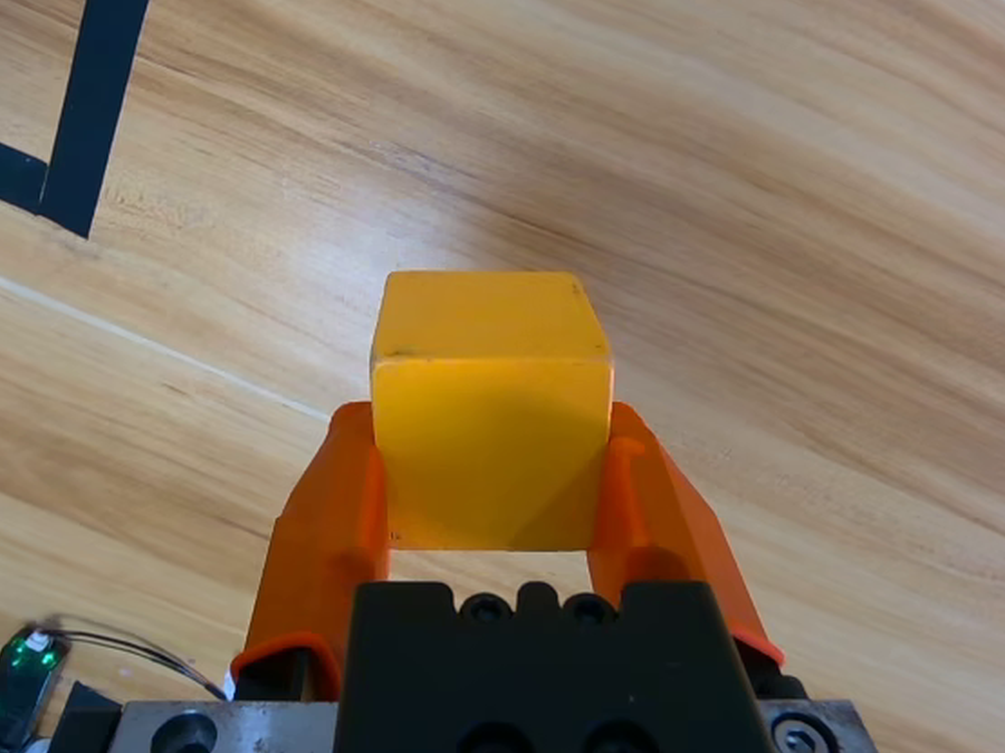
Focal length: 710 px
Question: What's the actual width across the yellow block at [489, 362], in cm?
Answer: Close to 4.1 cm.

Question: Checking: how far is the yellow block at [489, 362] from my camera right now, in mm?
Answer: 118 mm from the camera.

